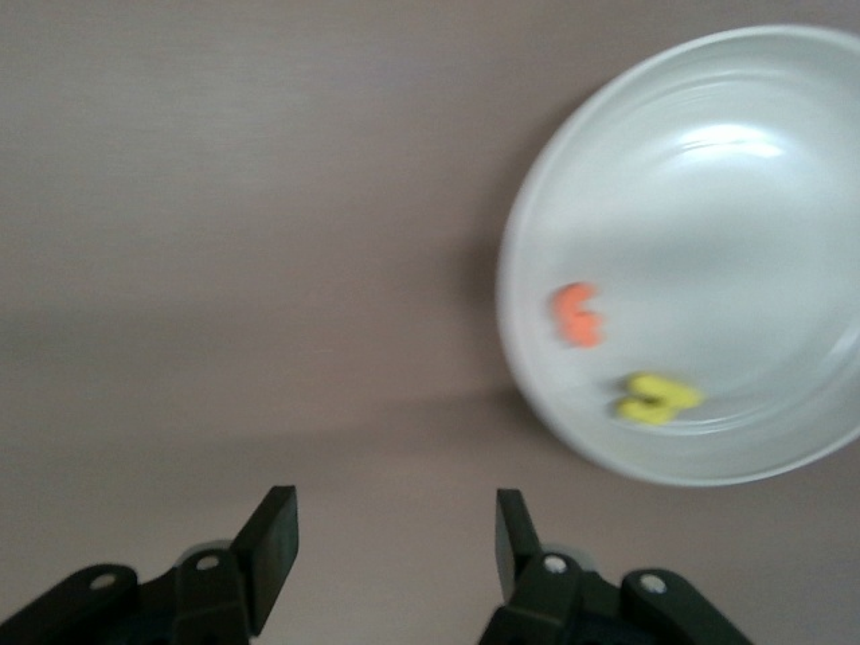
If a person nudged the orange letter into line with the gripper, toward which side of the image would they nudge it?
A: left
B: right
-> A: left
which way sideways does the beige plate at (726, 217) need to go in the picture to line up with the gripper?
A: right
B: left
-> B: left
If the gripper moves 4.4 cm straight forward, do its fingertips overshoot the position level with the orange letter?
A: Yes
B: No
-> B: No
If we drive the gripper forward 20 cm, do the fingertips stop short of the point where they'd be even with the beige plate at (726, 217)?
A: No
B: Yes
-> A: No
